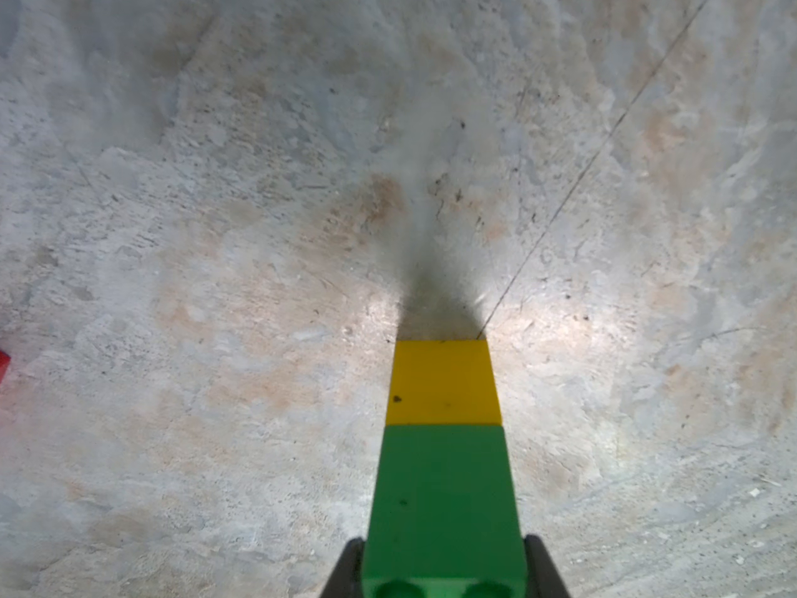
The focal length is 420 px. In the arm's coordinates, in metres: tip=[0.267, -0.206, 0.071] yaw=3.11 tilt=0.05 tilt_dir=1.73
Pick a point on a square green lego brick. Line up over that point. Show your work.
Square green lego brick: at (445, 555)
Going straight down, the gripper lands at: (444, 553)
Gap right in the image ≈ 0.001 m
Gap up in the image ≈ 0.015 m
Image right, in the arm's axes = (cos(yaw), sin(yaw)) = (cos(3.11), sin(3.11)) = (-1.000, 0.032)
Image up, in the arm's axes = (-sin(yaw), cos(yaw)) = (-0.032, -1.000)
Move = gap right × image right + gap up × image up = 0.001 × (-1.000, 0.032) + 0.015 × (-0.032, -1.000) = (-0.001, -0.015) m
New position = tip + move = (0.267, -0.206) + (-0.001, -0.015) = (0.266, -0.221) m
Distance to move = √((-0.001)² + (-0.015)²) = 0.015 m
Lined up before moving (within 0.02 m)? 0.015 < 0.02, so yes
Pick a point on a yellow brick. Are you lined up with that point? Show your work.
Yellow brick: at (440, 386)
Going straight down, the gripper lands at: (444, 553)
Gap right in the image ≈ 0.000 m
Gap up in the image ≈ 0.014 m
Image right, in the arm's axes = (cos(yaw), sin(yaw)) = (cos(3.11), sin(3.11)) = (-1.000, 0.032)
Image up, in the arm's axes = (-sin(yaw), cos(yaw)) = (-0.032, -1.000)
Move = gap right × image right + gap up × image up = 0.000 × (-1.000, 0.032) + 0.014 × (-0.032, -1.000) = (0.000, -0.014) m
New position = tip + move = (0.267, -0.206) + (0.000, -0.014) = (0.267, -0.220) m
Distance to move = √(0.000² + (-0.014)²) = 0.014 m
Lined up (within 0.02 m)? 0.014 < 0.02, so yes
